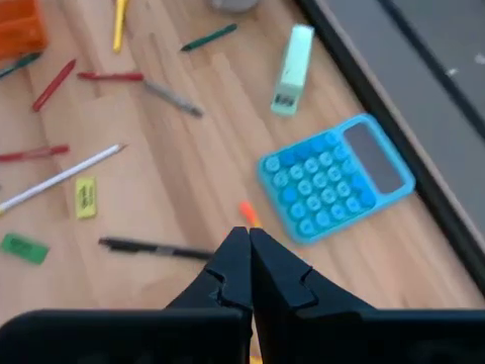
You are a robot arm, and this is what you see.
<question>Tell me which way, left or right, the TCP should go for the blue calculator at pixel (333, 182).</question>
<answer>Right</answer>
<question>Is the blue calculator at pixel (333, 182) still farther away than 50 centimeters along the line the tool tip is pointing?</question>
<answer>No</answer>
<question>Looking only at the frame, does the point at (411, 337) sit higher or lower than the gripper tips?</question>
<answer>Lower</answer>
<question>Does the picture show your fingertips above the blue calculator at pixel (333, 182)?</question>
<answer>No</answer>
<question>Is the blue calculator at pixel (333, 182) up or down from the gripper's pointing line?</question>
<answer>Down</answer>
